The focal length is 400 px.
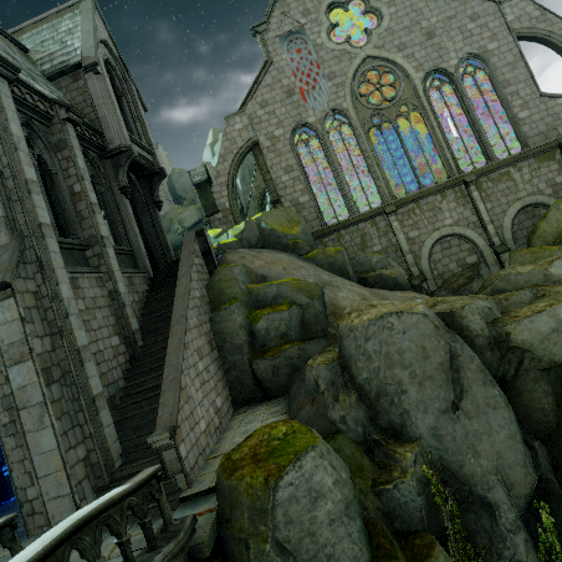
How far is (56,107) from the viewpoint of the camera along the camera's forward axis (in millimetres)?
13338

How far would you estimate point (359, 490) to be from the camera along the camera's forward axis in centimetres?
882

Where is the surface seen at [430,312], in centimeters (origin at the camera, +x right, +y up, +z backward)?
(375, -76, -1036)

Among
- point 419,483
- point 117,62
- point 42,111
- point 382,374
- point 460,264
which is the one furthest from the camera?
point 460,264

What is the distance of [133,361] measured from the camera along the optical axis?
518 inches

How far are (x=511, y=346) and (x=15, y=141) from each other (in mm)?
13887

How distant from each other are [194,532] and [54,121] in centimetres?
1340

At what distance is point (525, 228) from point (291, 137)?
15001mm

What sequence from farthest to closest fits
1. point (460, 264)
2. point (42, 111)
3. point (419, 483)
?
point (460, 264) > point (42, 111) > point (419, 483)

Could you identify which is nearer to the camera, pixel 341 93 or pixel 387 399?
pixel 387 399

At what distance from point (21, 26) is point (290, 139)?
15.9 meters

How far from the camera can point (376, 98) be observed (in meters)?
40.6

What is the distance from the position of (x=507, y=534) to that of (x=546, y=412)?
297 centimetres

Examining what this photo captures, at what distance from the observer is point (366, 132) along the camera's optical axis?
81.0 feet

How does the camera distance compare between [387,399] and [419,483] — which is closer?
[419,483]

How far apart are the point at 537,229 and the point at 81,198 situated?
907 inches

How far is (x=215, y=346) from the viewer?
14.9 meters

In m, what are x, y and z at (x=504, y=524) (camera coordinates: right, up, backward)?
(4.70, -5.11, -9.21)

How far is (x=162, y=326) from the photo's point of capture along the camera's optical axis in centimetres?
1400

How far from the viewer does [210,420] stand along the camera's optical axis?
12.0 m

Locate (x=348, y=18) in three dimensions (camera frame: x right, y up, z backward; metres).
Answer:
(5.20, 20.30, -29.21)

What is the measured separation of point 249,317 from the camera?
15.4 meters

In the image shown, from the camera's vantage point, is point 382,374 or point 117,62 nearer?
point 382,374
